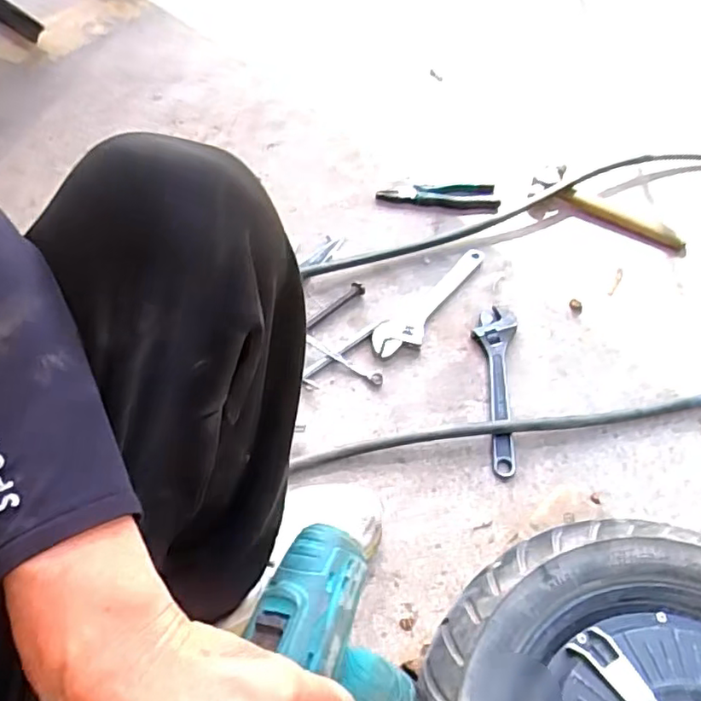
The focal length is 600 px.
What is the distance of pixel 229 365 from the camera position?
0.33 m

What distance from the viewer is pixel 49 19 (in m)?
1.20

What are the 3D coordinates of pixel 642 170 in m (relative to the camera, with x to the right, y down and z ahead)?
(0.495, -0.306, 1.024)

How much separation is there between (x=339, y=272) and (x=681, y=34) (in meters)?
1.06

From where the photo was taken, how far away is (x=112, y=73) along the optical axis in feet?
3.72

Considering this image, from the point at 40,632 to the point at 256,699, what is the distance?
90 millimetres

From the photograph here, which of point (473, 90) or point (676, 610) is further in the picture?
point (473, 90)

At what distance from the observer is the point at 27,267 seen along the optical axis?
287 millimetres

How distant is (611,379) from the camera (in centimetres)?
79.8

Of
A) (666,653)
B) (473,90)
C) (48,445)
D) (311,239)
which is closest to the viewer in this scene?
(48,445)

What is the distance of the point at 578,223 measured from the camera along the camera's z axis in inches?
37.63

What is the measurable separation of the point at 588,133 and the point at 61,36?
1211 mm

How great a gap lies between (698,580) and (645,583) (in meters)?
0.04

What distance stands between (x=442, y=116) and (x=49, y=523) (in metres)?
1.36

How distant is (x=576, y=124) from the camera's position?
1.46 meters

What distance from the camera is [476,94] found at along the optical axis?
1340 mm

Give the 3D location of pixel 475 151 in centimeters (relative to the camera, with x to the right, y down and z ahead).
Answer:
(31.8, -50.6, 153.5)

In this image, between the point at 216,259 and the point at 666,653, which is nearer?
the point at 216,259

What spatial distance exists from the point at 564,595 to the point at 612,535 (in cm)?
6.8

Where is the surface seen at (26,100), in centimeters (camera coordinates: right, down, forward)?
(-59.0, -45.5, 109.7)

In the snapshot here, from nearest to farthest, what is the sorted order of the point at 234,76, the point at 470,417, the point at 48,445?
the point at 48,445, the point at 470,417, the point at 234,76

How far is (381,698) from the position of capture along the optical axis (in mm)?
363

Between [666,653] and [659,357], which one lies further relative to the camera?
[659,357]
